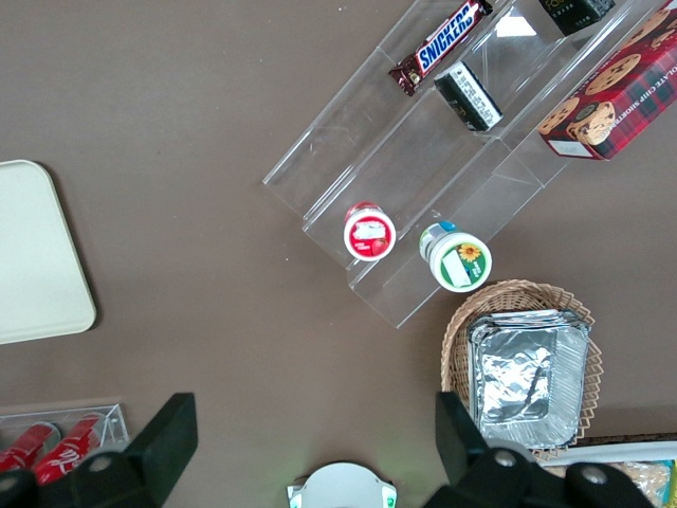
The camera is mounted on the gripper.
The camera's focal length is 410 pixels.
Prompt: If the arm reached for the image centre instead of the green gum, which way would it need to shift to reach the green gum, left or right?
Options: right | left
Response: right

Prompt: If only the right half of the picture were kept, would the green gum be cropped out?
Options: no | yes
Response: no

